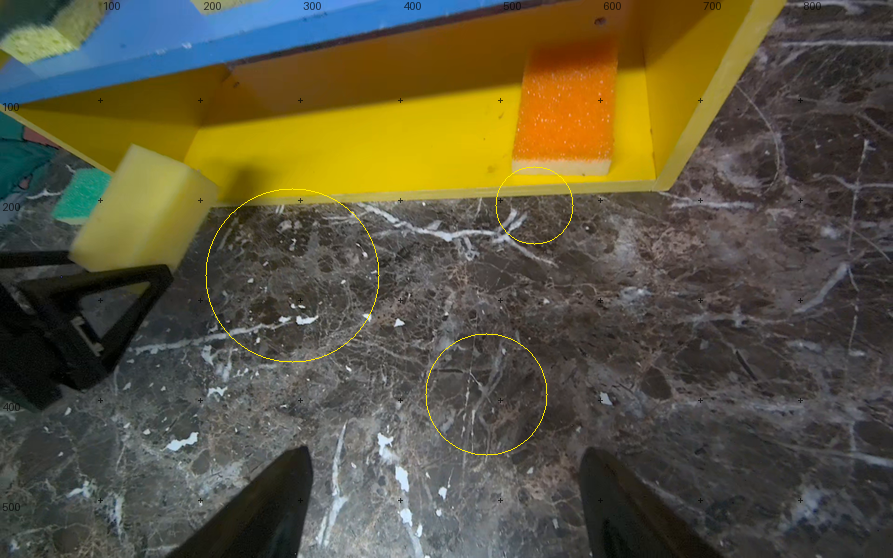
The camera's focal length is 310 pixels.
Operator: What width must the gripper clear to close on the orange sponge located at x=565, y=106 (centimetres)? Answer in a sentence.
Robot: A gripper closing on the orange sponge located at x=565, y=106 needs an opening of about 6.8cm.
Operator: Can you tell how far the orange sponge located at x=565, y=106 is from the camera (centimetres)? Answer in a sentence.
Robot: The distance between the lens and the orange sponge located at x=565, y=106 is 23.6cm.
